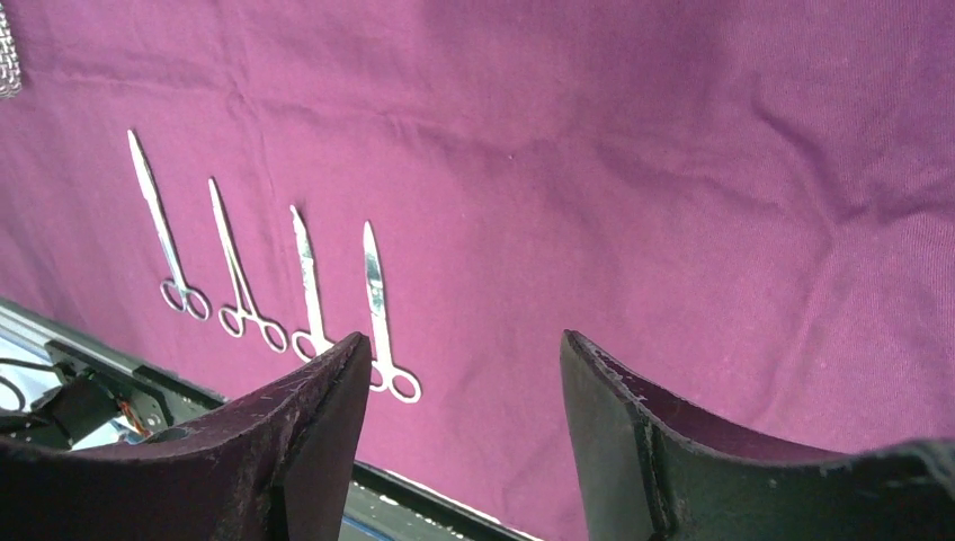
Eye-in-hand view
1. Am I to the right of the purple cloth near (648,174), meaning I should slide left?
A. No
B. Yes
A
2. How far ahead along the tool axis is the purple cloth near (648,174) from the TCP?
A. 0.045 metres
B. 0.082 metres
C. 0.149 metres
B
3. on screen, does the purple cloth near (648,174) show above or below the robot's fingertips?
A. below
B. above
B
